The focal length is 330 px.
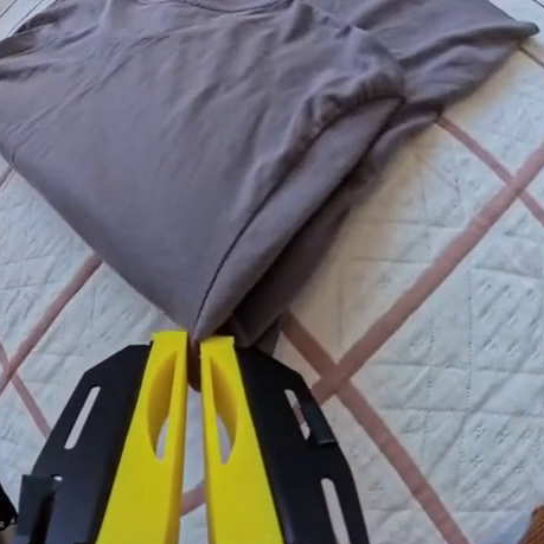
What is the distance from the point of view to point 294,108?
220 mm

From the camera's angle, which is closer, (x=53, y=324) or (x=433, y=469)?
(x=433, y=469)

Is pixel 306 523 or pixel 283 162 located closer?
pixel 306 523

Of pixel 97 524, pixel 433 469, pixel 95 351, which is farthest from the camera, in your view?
pixel 95 351

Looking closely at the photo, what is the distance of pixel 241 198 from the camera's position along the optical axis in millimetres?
197

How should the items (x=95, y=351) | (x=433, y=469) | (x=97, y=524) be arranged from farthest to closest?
(x=95, y=351) → (x=433, y=469) → (x=97, y=524)

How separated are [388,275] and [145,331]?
0.15 meters

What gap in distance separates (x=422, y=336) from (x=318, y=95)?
0.542 ft

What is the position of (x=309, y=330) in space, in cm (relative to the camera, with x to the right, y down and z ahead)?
(2.3, 3.3, 19.4)

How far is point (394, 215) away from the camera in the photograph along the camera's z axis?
209 millimetres

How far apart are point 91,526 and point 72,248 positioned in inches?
8.92

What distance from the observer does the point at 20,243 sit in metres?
0.24

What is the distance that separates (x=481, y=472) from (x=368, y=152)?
208mm

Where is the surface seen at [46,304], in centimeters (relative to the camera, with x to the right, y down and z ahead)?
(-17.2, 1.5, 21.9)

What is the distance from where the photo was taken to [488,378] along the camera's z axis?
174 millimetres

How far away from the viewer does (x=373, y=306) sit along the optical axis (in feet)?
0.64

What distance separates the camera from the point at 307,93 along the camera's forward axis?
22.3 centimetres

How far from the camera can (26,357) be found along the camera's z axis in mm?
211

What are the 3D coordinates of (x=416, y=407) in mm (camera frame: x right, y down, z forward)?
(87, 71, 174)

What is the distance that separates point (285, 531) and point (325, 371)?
0.14 meters

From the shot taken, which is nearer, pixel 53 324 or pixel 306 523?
pixel 306 523

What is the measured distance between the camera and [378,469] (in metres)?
0.17

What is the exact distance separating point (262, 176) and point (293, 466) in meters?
0.17
